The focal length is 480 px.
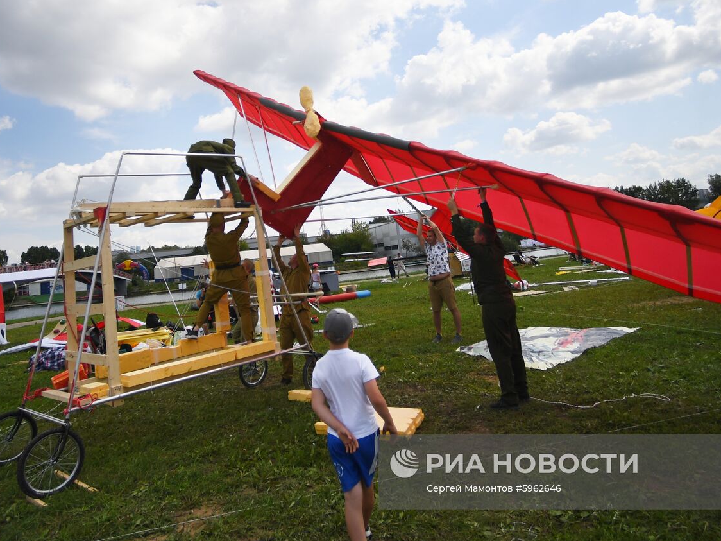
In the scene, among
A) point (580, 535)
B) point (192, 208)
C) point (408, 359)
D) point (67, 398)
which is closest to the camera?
point (580, 535)

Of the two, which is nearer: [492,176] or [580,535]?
[580,535]

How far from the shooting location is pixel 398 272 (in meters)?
40.3

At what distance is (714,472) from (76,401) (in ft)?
17.3

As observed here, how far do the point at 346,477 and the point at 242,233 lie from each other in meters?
4.54

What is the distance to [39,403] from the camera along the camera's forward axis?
790 cm

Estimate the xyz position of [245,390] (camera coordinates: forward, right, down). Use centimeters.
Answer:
(751, -177, 186)

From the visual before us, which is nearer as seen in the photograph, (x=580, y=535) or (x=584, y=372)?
(x=580, y=535)

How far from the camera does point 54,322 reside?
2335cm

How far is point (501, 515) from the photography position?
328 cm

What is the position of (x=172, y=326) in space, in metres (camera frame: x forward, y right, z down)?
(12.06, -4.67, 1.38)

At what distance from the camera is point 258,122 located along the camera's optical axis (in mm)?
8773

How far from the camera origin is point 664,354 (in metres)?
6.74

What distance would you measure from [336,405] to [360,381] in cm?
20

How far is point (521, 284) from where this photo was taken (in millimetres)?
17651

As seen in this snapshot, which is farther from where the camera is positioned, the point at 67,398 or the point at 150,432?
the point at 150,432

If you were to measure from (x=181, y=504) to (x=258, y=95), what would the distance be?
5918mm

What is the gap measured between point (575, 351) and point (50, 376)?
10497 millimetres

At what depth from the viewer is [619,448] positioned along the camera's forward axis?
13.0 feet

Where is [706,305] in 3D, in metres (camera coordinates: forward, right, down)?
(10.37, 7.74, 0.79)

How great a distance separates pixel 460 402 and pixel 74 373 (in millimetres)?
4065

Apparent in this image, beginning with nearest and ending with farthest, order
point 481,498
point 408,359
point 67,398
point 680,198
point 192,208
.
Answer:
point 481,498 < point 67,398 < point 192,208 < point 408,359 < point 680,198

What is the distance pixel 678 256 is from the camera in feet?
14.0
